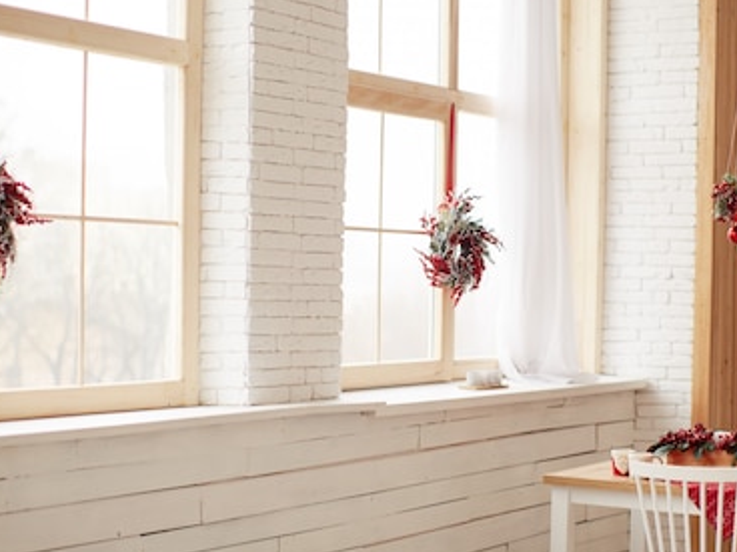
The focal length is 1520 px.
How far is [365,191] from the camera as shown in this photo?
7.29m

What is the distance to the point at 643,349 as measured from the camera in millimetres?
8753

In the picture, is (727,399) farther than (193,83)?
Yes

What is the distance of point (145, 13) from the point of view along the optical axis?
6032mm

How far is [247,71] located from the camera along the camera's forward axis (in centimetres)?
608

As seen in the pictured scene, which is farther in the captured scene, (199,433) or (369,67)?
(369,67)

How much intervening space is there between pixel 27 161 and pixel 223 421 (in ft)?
3.91

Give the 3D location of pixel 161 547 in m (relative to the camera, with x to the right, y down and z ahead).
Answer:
(-0.75, 0.98, 5.50)

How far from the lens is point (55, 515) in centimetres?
509

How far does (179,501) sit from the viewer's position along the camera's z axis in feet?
18.3

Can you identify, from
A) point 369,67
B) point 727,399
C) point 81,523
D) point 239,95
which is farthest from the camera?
point 727,399

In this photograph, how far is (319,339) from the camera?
6431 millimetres

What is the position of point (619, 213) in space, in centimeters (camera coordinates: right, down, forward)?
(147, -37, 883)

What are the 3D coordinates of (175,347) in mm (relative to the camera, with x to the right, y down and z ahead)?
(-773, 286, 6125)

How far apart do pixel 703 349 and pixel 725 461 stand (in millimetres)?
2252

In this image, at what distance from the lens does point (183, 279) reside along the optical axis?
6134mm

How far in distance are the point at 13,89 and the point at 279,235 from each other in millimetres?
1267

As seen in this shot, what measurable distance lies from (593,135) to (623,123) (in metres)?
0.19

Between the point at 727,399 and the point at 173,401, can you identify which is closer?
the point at 173,401

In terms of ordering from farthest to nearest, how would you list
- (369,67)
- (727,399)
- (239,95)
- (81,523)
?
(727,399) > (369,67) > (239,95) > (81,523)

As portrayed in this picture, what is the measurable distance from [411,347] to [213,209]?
178cm

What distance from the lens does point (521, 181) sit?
8005 millimetres

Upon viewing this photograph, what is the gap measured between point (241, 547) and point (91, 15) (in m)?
2.10
